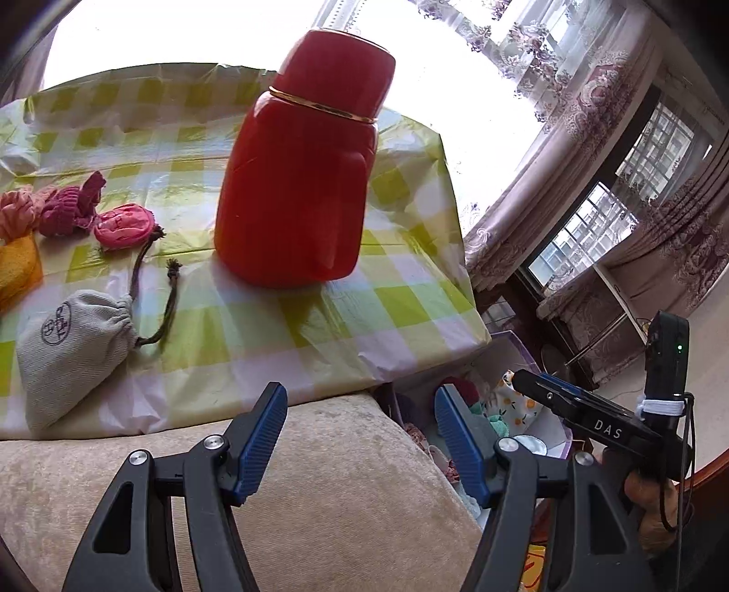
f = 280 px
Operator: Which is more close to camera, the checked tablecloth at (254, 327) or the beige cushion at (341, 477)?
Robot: beige cushion
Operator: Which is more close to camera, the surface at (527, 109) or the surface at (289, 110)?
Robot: surface at (289, 110)
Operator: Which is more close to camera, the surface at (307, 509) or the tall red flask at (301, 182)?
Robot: surface at (307, 509)
